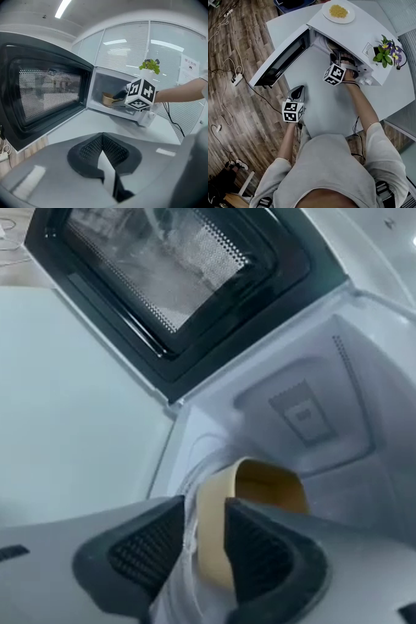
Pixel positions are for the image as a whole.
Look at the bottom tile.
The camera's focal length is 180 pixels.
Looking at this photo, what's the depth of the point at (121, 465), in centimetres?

Somewhere near 17.6 cm.

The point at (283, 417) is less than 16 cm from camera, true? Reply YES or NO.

NO.

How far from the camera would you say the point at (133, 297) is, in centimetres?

Estimated at 17.9 cm.

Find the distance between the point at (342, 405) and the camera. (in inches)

Depth: 7.9 in.

